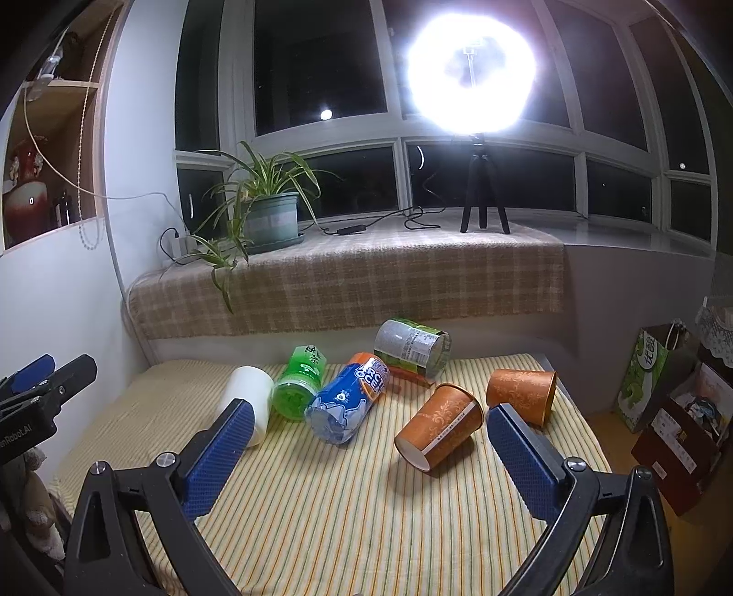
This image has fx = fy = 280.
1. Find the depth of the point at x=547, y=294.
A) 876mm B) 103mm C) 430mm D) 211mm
C
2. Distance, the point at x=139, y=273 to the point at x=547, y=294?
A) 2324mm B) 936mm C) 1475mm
B
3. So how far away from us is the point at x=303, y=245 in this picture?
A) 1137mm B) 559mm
B
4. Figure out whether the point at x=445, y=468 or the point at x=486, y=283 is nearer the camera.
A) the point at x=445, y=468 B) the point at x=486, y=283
A
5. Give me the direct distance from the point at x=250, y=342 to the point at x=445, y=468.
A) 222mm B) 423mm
B
